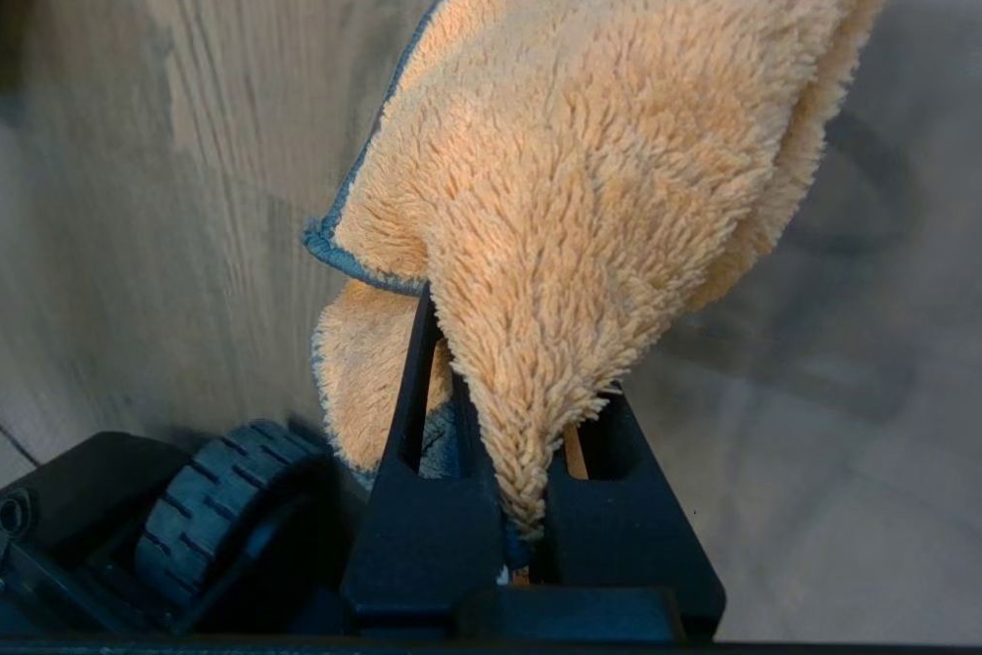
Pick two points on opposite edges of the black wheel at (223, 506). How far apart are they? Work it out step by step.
Actual size: about 5.7 cm
Endpoints: (184, 467), (248, 531)
Size in pixels = sqrt((248 - 184)^2 + (531 - 467)^2) = 91 px
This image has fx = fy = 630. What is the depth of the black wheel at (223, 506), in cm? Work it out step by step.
Depth = focal length * actual size / size in pixels = 630 * 5.7 / 91 = 39.5 cm
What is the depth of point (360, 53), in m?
0.266
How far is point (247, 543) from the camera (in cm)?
38.4
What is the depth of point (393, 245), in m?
0.120
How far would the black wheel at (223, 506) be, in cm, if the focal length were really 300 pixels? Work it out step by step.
Depth = focal length * actual size / size in pixels = 300 * 5.7 / 91 = 18.8 cm
